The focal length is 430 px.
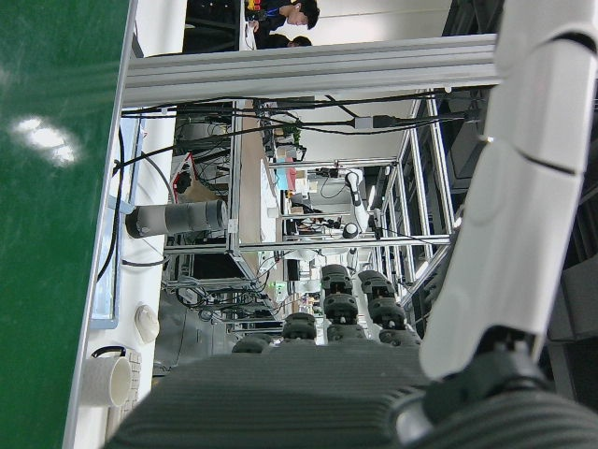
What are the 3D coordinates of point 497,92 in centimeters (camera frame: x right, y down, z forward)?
(4.4, -3.0, 9.7)

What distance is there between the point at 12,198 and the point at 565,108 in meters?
0.270

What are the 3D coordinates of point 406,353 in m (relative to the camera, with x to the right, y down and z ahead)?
(0.032, 0.037, 0.130)

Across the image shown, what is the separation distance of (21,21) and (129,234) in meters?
0.813

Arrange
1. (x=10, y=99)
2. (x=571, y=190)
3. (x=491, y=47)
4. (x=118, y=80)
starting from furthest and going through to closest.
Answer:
(x=491, y=47)
(x=118, y=80)
(x=10, y=99)
(x=571, y=190)

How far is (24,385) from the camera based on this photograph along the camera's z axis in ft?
0.824

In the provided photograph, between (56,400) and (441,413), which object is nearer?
(441,413)

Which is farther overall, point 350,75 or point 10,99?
point 350,75

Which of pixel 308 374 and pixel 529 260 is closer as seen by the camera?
pixel 529 260

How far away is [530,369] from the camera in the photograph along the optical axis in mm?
84

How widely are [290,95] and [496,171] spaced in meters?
0.513

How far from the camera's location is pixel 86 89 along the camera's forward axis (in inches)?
13.02

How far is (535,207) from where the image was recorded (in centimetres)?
8.4

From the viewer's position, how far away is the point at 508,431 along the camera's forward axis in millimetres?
76

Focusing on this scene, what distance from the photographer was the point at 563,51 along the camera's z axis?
8.4 centimetres

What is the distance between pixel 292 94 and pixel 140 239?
0.672 meters

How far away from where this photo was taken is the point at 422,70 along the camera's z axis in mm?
551

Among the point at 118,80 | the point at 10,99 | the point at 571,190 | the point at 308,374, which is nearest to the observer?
the point at 571,190

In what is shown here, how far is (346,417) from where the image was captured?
0.094 meters

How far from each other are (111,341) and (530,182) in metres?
0.965

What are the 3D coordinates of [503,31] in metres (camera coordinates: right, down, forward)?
(0.046, -0.045, 0.099)

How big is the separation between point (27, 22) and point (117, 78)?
0.129m

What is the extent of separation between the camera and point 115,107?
382 millimetres
